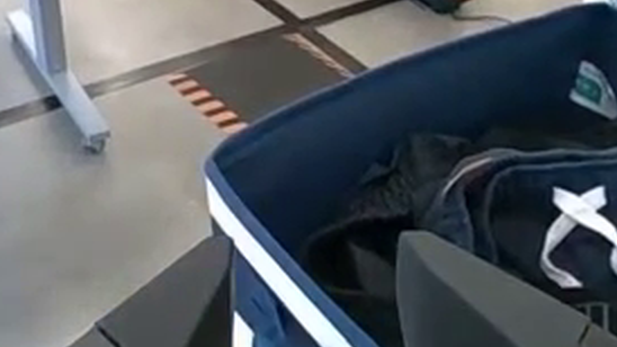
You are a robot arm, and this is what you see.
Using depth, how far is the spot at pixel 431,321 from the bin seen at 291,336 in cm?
Approx. 25.2 cm
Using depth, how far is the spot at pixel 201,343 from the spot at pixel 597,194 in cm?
Approx. 40.3 cm
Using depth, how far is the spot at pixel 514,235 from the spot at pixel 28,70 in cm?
Approx. 210.7 cm
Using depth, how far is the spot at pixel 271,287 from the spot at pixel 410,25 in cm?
Approx. 249.3 cm
